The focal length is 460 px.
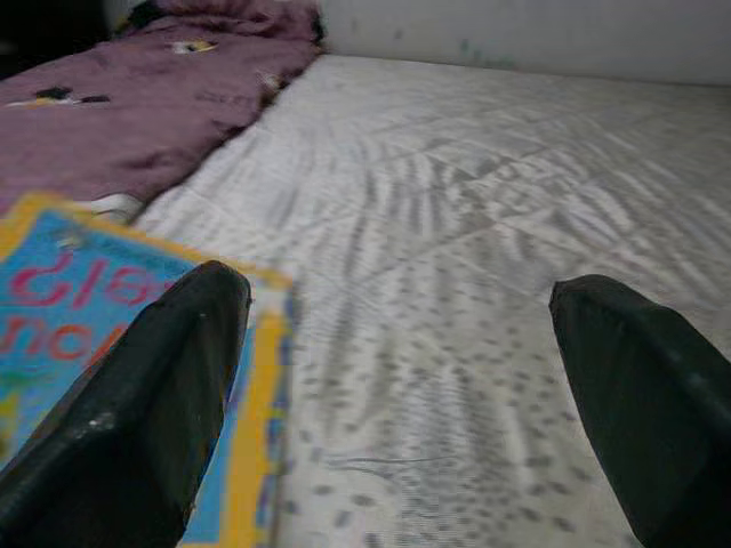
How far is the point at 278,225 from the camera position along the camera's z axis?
0.432m

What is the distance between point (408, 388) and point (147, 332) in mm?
222

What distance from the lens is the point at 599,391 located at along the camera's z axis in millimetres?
84

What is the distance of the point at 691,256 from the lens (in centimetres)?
43.3

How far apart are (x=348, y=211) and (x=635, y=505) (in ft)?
1.344

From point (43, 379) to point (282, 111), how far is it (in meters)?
0.624

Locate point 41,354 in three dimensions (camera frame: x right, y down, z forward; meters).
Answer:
(-0.162, 0.042, 0.233)

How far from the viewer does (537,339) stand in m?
0.316

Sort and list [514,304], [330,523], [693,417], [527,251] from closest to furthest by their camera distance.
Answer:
[693,417], [330,523], [514,304], [527,251]

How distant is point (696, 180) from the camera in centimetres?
61.9

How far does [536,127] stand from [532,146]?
120mm

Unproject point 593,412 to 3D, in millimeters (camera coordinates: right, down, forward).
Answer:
(42, 26, 86)

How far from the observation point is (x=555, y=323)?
10.6 cm

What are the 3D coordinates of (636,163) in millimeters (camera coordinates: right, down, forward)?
(386, -152, 660)

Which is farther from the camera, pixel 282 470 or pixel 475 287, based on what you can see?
pixel 475 287

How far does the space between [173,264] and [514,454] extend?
223 millimetres

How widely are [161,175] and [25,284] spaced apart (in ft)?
0.837

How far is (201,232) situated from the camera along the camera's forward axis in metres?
0.413

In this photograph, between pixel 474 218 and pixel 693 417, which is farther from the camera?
pixel 474 218

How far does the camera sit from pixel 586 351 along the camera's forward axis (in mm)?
88

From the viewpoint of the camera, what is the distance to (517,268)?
15.55 inches

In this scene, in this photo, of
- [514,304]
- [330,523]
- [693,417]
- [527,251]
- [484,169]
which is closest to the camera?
[693,417]

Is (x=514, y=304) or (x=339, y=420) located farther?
(x=514, y=304)
